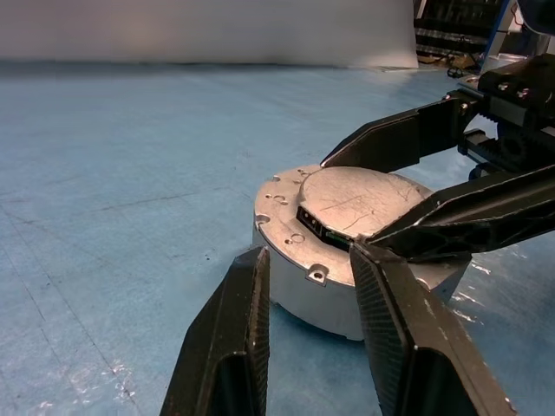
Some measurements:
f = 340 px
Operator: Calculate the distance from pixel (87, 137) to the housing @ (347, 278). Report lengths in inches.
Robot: The distance from pixel (87, 137) to the housing @ (347, 278) is 9.5 in.
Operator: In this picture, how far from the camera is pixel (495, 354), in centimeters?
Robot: Pixel (495, 354) appears at a camera distance of 13.8 cm.
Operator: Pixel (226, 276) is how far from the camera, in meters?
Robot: Along the camera's viewing axis, pixel (226, 276) is 0.081 m out.
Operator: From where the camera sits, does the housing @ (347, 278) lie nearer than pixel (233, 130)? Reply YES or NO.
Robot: YES
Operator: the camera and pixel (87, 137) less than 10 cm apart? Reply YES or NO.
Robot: NO
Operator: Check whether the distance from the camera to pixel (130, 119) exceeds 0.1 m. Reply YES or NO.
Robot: YES
